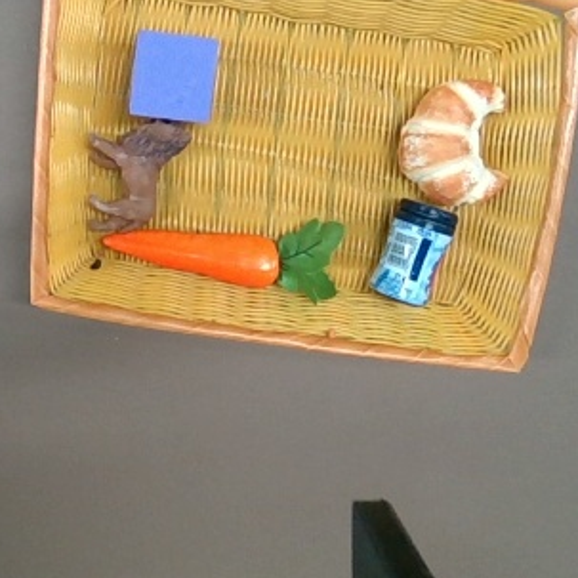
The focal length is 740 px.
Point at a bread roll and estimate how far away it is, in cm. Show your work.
Position in the image: (439, 142)
Edge pixels: (450, 81), (453, 206)
Size in pixels = sqrt((453 - 450)**2 + (206 - 81)**2) = 125 px
Real size ~ 9.7 cm
Depth = focal length * real size / size in pixels = 740 * 9.7 / 125 = 57.4 cm
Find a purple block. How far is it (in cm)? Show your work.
Position in the image: (172, 65)
Edge pixels: (169, 120), (178, 34)
Size in pixels = sqrt((178 - 169)**2 + (120 - 34)**2) = 86 px
Real size ~ 6.1 cm
Depth = focal length * real size / size in pixels = 740 * 6.1 / 86 = 52.5 cm
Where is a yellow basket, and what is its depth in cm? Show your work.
Position in the image: (332, 42)
Edge pixels: (39, 116), (563, 185)
Size in pixels = sqrt((563 - 39)**2 + (185 - 116)**2) = 529 px
Real size ~ 39.2 cm
Depth = focal length * real size / size in pixels = 740 * 39.2 / 529 = 54.8 cm
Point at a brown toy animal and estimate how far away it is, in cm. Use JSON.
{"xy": [147, 147], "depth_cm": 57.8}
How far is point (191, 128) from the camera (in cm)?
60.0
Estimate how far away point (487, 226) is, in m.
0.600
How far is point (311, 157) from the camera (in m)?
0.607
